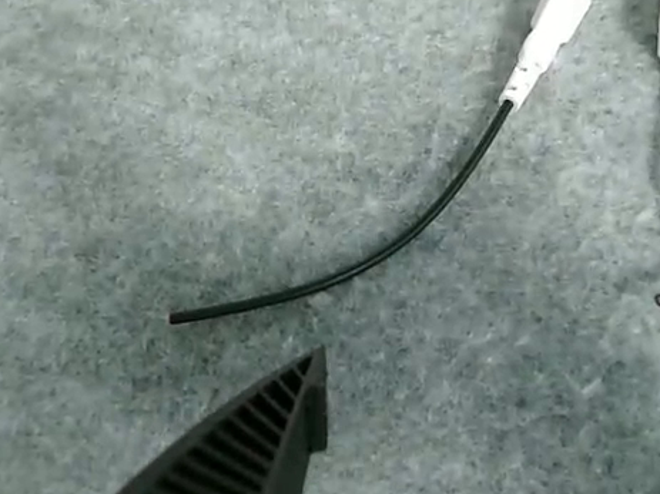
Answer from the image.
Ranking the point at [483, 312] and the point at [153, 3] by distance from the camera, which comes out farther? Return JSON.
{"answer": "point at [153, 3]"}
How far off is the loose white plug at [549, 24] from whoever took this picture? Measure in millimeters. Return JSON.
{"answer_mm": 199}
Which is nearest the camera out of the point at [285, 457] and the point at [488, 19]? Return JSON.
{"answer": "point at [285, 457]"}
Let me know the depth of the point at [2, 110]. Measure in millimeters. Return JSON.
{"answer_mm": 221}
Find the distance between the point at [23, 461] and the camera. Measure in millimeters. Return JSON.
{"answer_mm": 182}
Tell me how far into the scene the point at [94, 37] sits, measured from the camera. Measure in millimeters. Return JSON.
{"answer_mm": 228}
